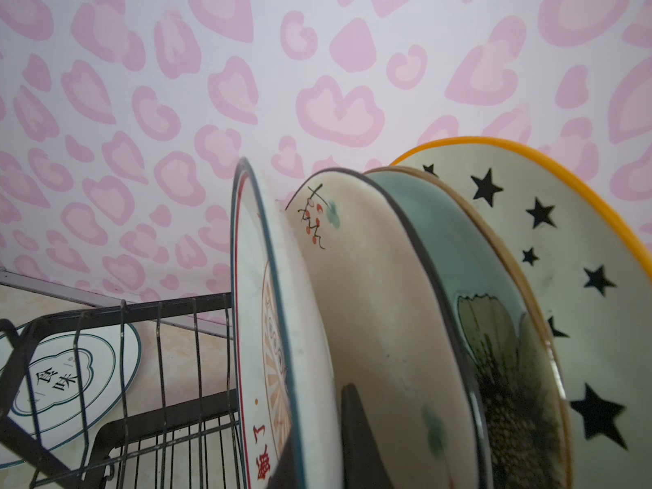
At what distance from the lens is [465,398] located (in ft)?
0.22

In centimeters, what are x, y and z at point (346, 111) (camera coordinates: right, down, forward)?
(2.4, -14.2, 31.3)

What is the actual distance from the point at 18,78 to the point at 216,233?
27.8 centimetres

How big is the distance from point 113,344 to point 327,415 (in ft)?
1.66

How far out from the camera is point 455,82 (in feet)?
0.94

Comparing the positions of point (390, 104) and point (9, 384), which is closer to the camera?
point (9, 384)

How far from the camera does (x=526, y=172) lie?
0.405 ft

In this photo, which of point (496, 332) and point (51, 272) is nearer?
point (496, 332)

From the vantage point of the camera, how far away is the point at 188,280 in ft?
1.54

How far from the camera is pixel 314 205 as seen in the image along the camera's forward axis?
0.450 ft

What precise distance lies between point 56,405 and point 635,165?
0.75 metres

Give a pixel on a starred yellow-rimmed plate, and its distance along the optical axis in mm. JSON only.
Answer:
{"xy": [595, 296], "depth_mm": 108}

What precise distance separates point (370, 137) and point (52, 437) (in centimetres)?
51.0

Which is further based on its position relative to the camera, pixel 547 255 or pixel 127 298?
pixel 127 298

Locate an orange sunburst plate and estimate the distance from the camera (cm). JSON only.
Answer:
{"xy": [261, 338], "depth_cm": 18.5}

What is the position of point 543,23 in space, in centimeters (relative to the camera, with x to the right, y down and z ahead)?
(20.5, -19.5, 25.7)

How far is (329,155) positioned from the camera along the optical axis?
0.34 metres

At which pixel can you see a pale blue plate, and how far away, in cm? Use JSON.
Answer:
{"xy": [489, 338], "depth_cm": 9.3}

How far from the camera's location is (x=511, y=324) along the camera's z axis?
0.289ft

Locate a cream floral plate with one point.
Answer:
[362,275]

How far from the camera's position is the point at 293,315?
0.07 meters
